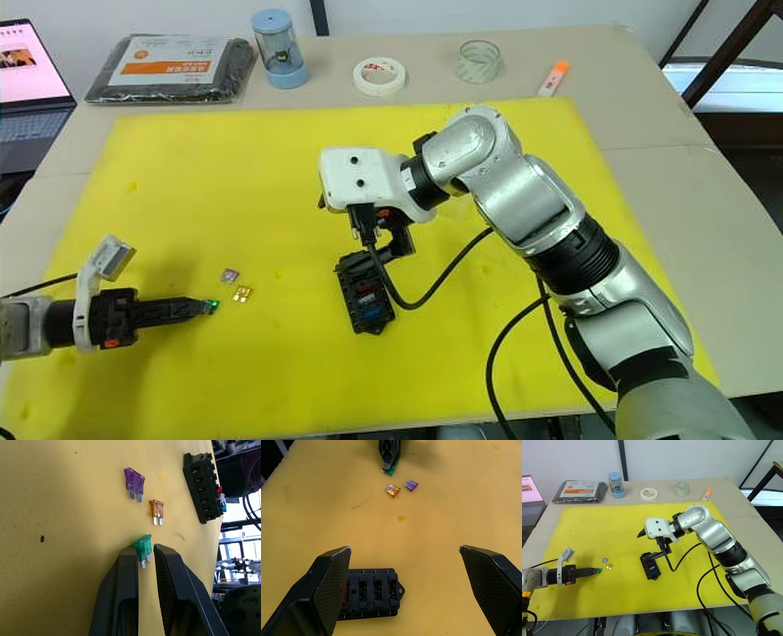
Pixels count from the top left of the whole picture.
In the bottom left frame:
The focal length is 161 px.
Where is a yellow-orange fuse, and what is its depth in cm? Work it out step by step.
Location: (156, 509)
Opposite edges: (156, 500), (156, 525)
Apparent span = 525 - 500 = 25 px
Actual span ≈ 2.1 cm
Depth = focal length * actual span / apparent span = 161 * 2.1 / 25 = 13.5 cm
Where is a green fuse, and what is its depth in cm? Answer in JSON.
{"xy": [143, 547], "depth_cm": 9.8}
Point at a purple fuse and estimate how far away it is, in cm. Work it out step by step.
Location: (135, 480)
Opposite edges: (134, 470), (134, 498)
Apparent span = 498 - 470 = 28 px
Actual span ≈ 1.9 cm
Depth = focal length * actual span / apparent span = 161 * 1.9 / 28 = 10.9 cm
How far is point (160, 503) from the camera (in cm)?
14.0
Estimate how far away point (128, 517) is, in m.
0.107
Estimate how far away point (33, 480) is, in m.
0.064
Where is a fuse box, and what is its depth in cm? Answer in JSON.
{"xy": [201, 489], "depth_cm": 23.0}
